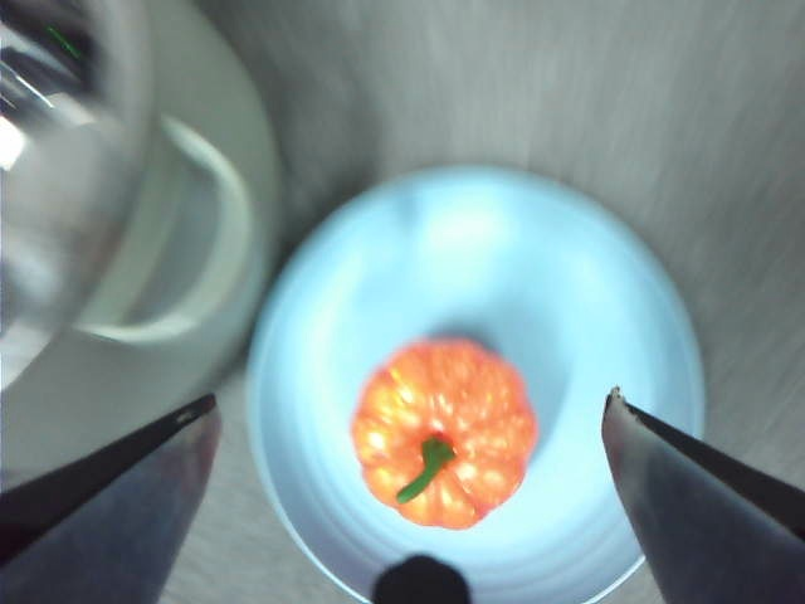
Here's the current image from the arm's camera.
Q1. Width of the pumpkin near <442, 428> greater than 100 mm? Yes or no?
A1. no

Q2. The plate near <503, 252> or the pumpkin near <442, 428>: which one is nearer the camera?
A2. the pumpkin

